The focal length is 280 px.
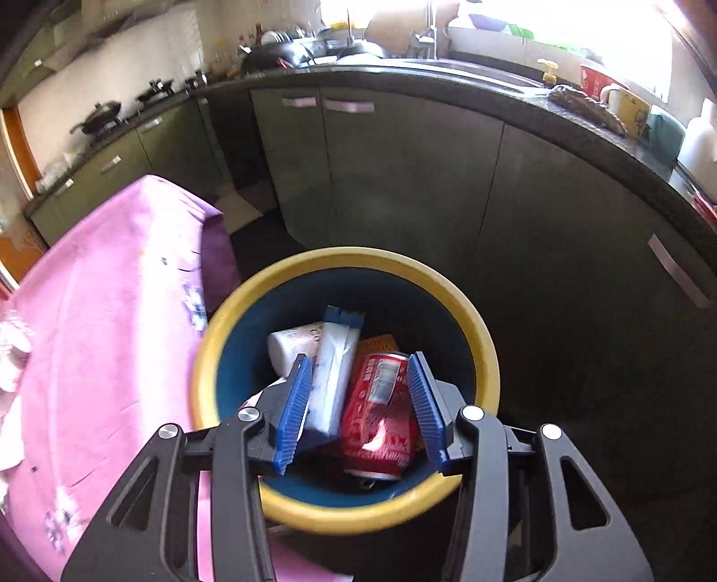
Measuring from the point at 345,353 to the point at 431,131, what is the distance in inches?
13.54

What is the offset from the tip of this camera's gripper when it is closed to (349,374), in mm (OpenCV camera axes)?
(-7, 33, 108)

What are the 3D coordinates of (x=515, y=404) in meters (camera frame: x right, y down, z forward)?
(0.408, 0.281, 0.587)

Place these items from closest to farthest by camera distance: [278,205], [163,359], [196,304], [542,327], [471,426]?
[471,426] < [163,359] < [196,304] < [542,327] < [278,205]

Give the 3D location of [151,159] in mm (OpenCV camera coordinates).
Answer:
(-1201, -801, 1137)

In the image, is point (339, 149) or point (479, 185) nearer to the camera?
point (479, 185)

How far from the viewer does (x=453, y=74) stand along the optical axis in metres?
0.294

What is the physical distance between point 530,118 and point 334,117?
15.70 inches

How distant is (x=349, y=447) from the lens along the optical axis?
19.2 cm

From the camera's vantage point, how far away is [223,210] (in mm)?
1439

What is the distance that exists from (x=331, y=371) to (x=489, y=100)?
365mm

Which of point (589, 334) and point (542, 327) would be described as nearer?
point (589, 334)

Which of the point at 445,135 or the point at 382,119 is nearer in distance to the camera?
the point at 445,135

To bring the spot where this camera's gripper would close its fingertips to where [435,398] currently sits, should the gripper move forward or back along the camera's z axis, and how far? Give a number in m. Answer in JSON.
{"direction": "back", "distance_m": 0.044}

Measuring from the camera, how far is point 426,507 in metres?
0.120

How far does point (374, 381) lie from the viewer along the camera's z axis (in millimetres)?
217

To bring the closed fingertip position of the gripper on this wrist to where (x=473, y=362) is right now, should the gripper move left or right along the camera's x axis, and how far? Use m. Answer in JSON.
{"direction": "right", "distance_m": 0.084}

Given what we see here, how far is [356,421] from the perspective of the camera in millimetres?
200

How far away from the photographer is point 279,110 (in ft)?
2.020

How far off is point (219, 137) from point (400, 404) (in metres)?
1.509

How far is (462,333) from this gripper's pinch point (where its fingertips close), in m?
0.108

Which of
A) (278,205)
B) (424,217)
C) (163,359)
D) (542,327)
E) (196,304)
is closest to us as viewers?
(163,359)

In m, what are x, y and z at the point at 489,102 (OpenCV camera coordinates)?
(0.167, -0.244, 0.256)

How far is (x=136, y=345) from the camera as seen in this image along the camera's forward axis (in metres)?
0.148

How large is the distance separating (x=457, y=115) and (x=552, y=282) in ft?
0.918

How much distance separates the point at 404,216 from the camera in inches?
21.03

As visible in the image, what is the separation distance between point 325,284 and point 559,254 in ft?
1.051
